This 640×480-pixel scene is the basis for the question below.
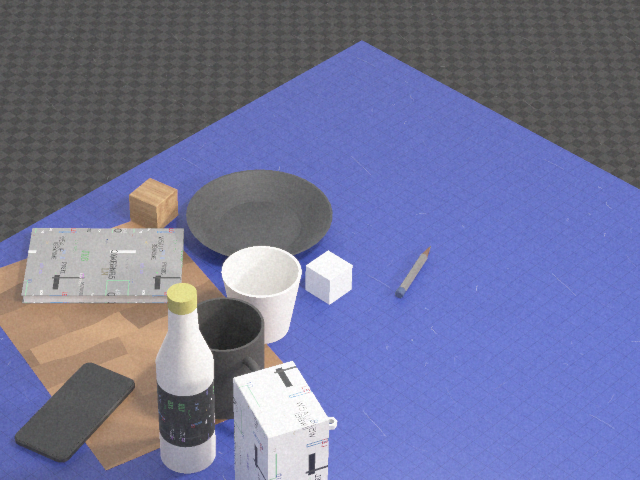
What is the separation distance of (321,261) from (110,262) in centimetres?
25.8

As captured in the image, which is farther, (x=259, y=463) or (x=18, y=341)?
(x=18, y=341)

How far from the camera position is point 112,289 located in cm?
220.3

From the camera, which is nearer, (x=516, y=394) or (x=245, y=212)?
(x=516, y=394)

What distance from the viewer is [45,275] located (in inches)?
87.43

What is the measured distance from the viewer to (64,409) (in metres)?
2.050

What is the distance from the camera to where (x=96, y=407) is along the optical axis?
2054 mm

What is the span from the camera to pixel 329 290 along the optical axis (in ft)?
7.196

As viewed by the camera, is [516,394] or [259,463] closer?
[259,463]

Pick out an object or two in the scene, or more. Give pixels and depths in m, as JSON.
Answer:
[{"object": "book", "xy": [103, 265], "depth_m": 2.237}, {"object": "cube", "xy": [153, 204], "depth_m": 2.282}]

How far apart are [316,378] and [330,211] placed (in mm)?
278

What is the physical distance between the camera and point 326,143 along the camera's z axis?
246.1 cm

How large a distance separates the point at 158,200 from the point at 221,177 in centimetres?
10.6

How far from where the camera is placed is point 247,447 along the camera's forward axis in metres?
1.881

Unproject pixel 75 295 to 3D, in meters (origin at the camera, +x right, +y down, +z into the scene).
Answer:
(-0.290, 0.066, 2.193)

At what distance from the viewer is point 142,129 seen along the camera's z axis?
3.795 metres

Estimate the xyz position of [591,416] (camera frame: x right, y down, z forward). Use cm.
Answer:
(30.4, 19.7, 206.9)

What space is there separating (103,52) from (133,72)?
10.4 centimetres
